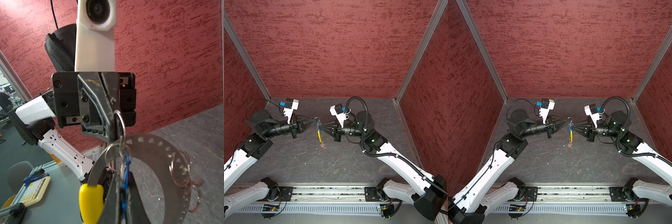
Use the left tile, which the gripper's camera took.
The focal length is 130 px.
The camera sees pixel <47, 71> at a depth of 63.1 cm.
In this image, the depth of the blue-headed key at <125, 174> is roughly 8.5 cm.
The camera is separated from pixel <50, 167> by 83.1 cm.
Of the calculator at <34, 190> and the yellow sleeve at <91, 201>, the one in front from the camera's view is the yellow sleeve.
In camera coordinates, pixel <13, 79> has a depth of 63.0 cm.
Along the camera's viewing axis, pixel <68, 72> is 13.5 cm out.
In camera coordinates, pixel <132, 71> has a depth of 63.1 cm.
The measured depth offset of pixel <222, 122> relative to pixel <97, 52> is 41.9 cm.
